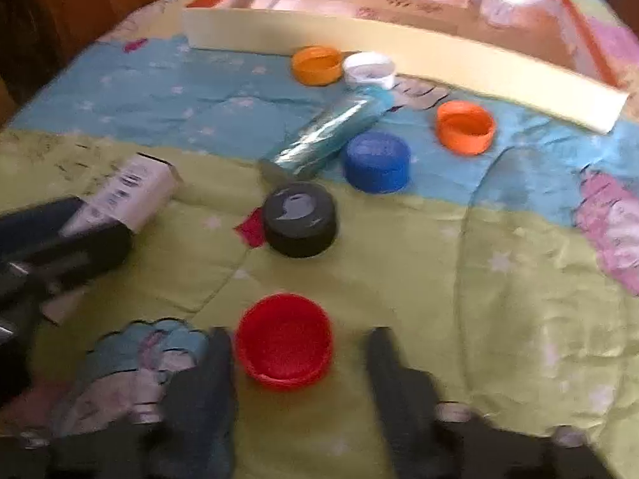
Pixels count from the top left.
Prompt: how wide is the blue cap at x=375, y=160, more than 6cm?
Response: no

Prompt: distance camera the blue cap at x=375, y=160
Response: about 16.0cm

